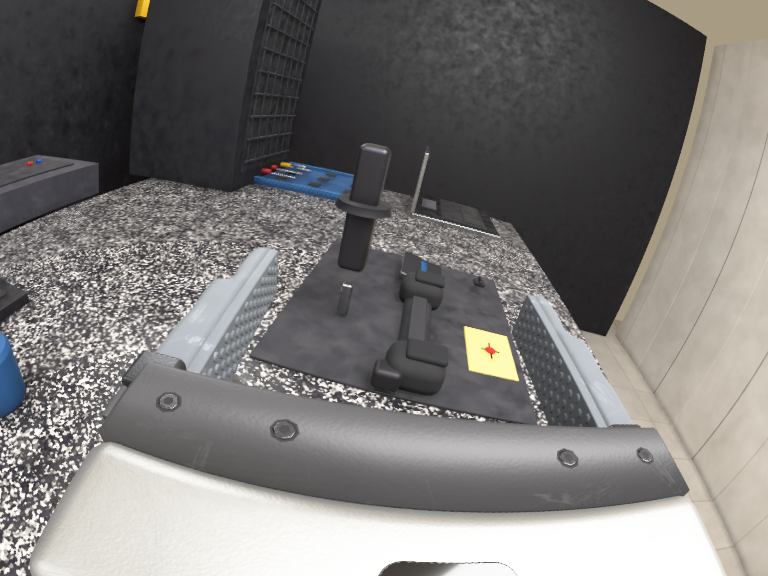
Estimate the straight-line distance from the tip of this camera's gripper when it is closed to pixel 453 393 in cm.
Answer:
42.4

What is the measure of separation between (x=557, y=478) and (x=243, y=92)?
1279mm

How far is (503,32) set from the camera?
188.1 cm

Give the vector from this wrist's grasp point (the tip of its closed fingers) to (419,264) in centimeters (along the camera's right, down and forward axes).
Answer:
(7.6, -5.7, 74.2)

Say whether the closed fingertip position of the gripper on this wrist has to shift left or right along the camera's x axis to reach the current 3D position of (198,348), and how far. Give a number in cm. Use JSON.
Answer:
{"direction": "left", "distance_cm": 5.3}

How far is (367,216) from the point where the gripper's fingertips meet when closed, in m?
0.403

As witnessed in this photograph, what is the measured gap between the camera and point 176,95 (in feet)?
3.496

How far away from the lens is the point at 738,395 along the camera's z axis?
1300 millimetres

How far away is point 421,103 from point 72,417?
2.299 m

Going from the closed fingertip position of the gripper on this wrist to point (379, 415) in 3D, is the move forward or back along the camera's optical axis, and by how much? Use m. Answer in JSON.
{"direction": "back", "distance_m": 0.089}

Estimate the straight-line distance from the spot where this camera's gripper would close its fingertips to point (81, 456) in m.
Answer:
0.399

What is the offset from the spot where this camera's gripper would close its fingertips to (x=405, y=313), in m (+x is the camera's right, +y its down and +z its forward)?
(0.031, 0.043, 0.532)

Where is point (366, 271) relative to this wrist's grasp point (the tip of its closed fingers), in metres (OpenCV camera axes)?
(-0.046, -0.039, 0.697)

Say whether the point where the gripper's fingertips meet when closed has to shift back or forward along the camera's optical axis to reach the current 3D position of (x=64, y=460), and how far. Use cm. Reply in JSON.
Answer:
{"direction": "forward", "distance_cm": 12.4}

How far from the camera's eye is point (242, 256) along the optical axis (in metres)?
0.795

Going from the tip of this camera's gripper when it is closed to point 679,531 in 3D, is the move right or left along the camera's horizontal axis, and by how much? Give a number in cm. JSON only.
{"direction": "right", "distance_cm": 4.5}

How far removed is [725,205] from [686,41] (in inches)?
46.32

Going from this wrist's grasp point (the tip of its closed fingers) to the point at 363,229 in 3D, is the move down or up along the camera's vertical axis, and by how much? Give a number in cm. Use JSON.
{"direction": "up", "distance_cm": 9.0}

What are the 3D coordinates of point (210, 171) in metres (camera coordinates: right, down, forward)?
(-0.590, -0.396, 1.172)

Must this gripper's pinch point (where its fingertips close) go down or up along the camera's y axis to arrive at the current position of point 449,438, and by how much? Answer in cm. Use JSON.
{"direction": "down", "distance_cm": 2.3}
